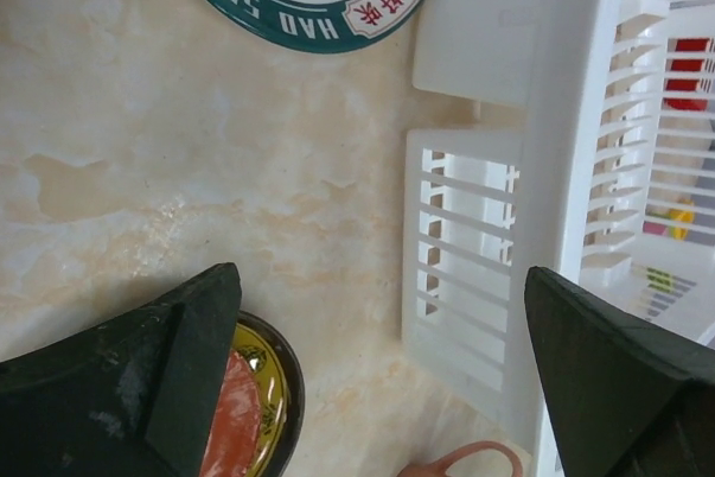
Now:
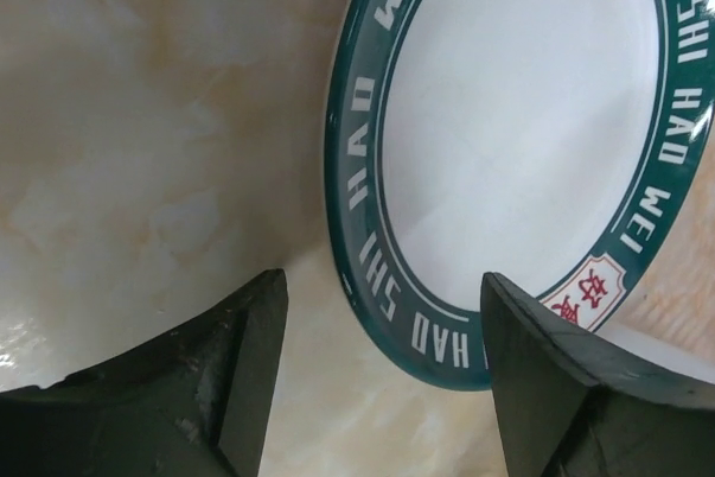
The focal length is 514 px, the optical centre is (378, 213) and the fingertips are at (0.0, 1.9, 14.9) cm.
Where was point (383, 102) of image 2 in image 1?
out of view
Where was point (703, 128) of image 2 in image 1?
out of view
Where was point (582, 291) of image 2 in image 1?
out of view
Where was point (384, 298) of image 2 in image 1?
[246, 5]
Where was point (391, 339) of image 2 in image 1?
[266, 29]
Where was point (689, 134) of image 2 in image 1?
out of view
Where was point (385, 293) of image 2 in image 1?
[246, 2]
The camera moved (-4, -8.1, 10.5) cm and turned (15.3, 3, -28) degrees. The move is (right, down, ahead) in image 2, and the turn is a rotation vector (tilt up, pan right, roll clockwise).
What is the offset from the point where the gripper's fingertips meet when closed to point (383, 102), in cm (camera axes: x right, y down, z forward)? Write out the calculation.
Match in image 1: out of view, so can't triangulate
Depth by eye ≈ 14.3 cm
Right of the camera = (x − centre x) × depth ÷ focal length = (383 − 378) × 14.3 ÷ 514 = 0.1 cm
Down from the camera = (y − centre y) × depth ÷ focal length = (102 − 213) × 14.3 ÷ 514 = -3.1 cm
From the fingertips = (right, down, depth) − fingertips = (0.1, -3.1, 14.3) − (0.0, 1.9, 14.9) = (0.1, -5.0, -0.6) cm
Between the fingers? no
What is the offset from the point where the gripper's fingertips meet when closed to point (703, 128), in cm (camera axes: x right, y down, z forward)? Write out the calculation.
Match in image 1: out of view, so can't triangulate
Depth by eye ≈ 23.1 cm
Right of the camera ≈ 14.8 cm
Down from the camera ≈ -3.9 cm
From the fingertips = (right, down, depth) − fingertips = (14.8, -3.9, 23.1) − (0.0, 1.9, 14.9) = (14.8, -5.8, 8.2) cm
Between the fingers? no
